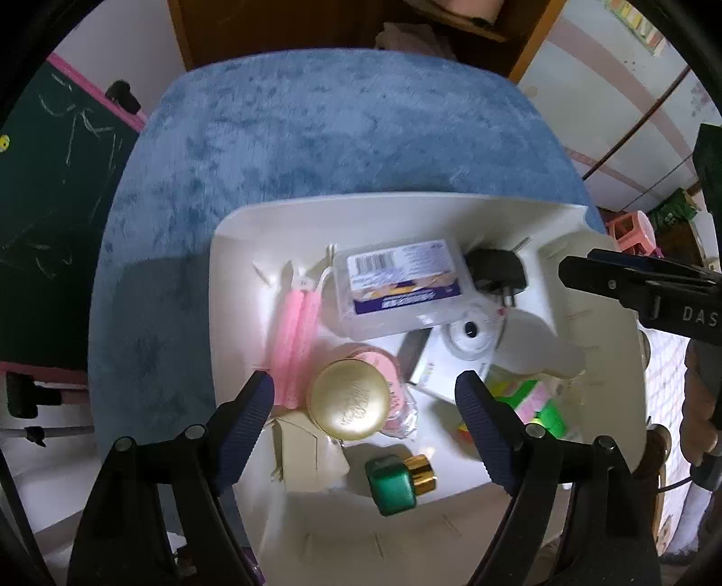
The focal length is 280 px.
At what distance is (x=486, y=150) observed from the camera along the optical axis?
28.0cm

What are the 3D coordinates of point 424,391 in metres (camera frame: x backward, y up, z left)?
(-0.187, -0.064, -0.045)

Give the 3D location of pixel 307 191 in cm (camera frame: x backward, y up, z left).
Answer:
(-23.3, 9.9, 4.9)

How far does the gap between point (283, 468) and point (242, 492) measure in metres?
0.057

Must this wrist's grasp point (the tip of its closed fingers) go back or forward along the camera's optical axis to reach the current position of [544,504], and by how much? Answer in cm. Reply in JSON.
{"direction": "back", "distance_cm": 8.8}

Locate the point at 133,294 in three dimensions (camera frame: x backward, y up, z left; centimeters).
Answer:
(-19.0, 0.7, 20.9)

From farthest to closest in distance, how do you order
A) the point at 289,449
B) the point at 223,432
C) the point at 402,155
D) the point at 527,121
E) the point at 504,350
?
the point at 527,121 > the point at 402,155 > the point at 504,350 > the point at 289,449 > the point at 223,432

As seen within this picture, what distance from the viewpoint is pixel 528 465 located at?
0.058m

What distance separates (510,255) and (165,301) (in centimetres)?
29.7

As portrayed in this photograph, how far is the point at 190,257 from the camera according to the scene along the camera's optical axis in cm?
20.6

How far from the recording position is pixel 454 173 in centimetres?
26.1

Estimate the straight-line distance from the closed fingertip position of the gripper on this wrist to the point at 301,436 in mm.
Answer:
70

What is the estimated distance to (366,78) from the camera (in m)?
0.298

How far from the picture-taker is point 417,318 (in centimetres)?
17.2

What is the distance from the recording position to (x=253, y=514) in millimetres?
99

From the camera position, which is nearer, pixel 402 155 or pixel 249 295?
pixel 249 295

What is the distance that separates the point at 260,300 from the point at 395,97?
306 millimetres

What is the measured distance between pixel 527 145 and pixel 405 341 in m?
0.339

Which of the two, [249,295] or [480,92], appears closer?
[249,295]

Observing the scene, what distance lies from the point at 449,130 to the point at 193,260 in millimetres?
315

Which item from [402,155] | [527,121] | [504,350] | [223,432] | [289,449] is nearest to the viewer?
[223,432]

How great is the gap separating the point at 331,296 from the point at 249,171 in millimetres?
153

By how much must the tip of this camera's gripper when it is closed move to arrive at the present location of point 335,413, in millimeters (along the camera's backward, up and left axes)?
(-22, -30, 15)

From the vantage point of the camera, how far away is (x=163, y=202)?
216mm

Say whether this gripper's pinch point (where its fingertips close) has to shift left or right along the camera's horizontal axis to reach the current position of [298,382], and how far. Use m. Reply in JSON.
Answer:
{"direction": "left", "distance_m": 0.042}

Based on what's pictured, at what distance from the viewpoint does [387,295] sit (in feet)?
0.556

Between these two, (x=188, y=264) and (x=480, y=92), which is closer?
(x=188, y=264)
